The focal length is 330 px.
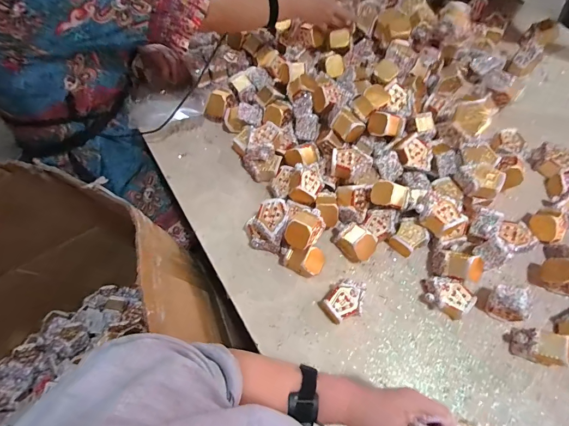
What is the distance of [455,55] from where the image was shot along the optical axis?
0.81m

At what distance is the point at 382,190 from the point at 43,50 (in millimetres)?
673

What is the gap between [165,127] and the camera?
0.84m

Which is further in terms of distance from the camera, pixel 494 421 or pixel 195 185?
pixel 195 185

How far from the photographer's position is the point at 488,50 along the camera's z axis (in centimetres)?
85.9

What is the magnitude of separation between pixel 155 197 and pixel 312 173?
47.2 cm

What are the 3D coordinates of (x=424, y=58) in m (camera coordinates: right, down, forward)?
(0.347, -0.378, 0.812)

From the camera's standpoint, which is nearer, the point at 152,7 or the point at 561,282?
the point at 561,282

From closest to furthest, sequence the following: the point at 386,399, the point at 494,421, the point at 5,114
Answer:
1. the point at 386,399
2. the point at 494,421
3. the point at 5,114

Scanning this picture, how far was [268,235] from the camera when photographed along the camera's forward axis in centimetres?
60.7

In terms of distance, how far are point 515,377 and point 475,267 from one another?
206 millimetres

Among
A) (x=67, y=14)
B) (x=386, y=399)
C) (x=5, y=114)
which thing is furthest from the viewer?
(x=5, y=114)

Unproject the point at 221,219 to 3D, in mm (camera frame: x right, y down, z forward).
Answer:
(-135, 16, 738)

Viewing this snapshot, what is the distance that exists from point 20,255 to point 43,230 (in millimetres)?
84

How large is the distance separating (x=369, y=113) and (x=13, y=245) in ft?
3.03

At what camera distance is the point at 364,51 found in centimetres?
86.9

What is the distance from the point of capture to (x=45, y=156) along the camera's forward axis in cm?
79.8

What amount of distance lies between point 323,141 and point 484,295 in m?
0.45

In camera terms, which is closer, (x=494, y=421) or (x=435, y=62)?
(x=494, y=421)

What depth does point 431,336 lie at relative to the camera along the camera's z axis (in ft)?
1.92

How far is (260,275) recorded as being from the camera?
0.67m

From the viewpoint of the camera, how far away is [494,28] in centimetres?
87.5

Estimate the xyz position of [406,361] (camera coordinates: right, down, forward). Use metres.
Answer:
(0.223, 0.271, 0.575)
